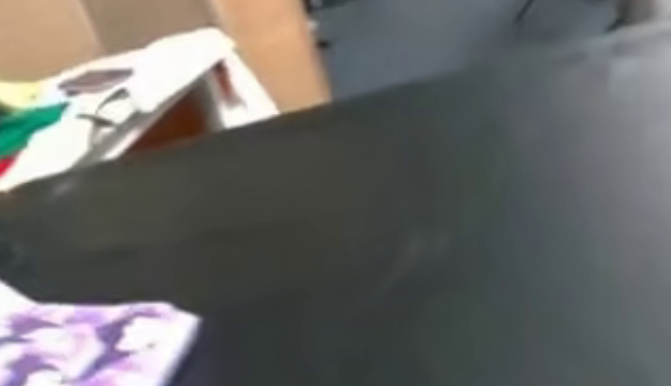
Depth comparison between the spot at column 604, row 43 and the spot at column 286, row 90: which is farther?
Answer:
the spot at column 286, row 90
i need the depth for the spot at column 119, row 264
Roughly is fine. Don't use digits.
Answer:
two feet
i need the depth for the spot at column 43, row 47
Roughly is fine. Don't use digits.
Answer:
eight feet
